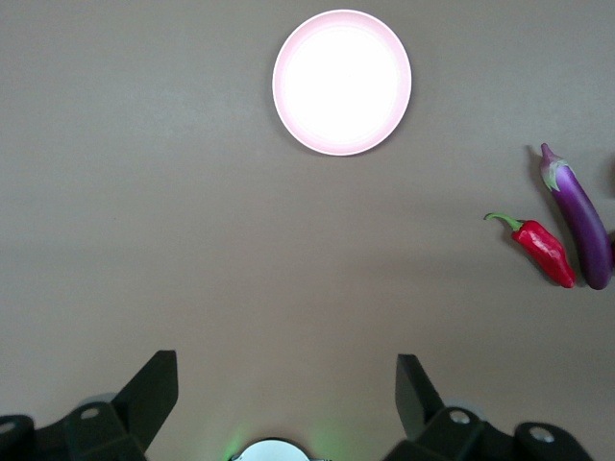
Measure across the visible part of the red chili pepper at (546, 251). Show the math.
Physical size ~ 14.7 cm
Edges: (506, 215), (575, 277)
Apparent size = sqrt((575 - 506)**2 + (277 - 215)**2) = 93 px
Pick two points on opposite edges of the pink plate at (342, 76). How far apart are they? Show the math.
Physical size ~ 19.8 cm
Edges: (273, 82), (410, 82)
Apparent size = 410 - 273 = 137 px
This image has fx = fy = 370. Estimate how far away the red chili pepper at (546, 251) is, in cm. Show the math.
Distance = focal length * physical size / apparent size = 370 * 14.7 / 93 = 58.5 cm
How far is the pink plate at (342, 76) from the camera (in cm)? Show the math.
Distance = focal length * physical size / apparent size = 370 * 19.8 / 137 = 53.5 cm
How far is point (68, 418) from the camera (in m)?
0.104
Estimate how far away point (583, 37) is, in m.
0.527
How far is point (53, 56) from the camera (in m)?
0.564
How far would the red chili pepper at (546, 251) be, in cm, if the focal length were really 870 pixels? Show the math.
Distance = focal length * physical size / apparent size = 870 * 14.7 / 93 = 137.5 cm
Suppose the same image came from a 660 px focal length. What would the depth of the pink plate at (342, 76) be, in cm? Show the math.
Distance = focal length * physical size / apparent size = 660 * 19.8 / 137 = 95.4 cm
